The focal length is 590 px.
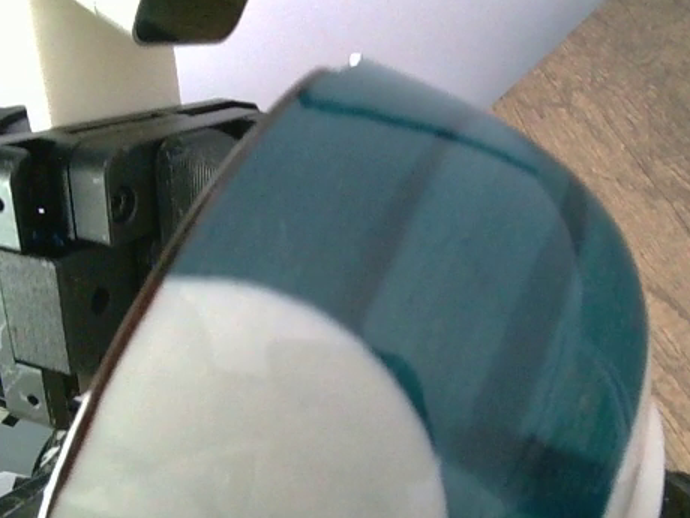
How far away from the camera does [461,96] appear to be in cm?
55.5

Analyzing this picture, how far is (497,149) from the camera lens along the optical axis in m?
0.069

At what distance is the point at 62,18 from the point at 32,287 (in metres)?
0.057

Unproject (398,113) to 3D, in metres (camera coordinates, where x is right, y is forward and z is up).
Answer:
(0.006, 0.067, 0.016)

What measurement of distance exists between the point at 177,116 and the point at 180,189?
0.110ft

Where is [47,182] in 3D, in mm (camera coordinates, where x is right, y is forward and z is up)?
(-58, 117, 15)

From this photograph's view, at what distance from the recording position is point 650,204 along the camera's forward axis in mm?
313

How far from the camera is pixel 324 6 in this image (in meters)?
0.501

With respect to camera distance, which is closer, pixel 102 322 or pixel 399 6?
pixel 102 322

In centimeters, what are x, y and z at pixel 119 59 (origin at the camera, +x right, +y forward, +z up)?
(-5.3, 14.2, 4.7)

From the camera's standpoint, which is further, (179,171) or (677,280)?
(677,280)

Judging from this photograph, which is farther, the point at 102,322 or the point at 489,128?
the point at 102,322

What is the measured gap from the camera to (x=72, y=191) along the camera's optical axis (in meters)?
0.115

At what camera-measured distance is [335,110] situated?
65 mm

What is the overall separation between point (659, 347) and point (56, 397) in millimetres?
252

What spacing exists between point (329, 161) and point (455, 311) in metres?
0.020

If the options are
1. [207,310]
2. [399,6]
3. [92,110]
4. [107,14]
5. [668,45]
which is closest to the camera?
[207,310]

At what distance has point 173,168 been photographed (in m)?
0.124

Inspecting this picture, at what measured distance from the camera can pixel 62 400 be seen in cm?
12.9

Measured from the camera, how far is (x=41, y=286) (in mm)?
116

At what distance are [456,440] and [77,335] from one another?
9.6 centimetres

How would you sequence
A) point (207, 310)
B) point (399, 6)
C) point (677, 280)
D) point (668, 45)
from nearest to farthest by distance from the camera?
point (207, 310) < point (677, 280) < point (668, 45) < point (399, 6)

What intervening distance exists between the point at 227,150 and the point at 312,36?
0.420 metres
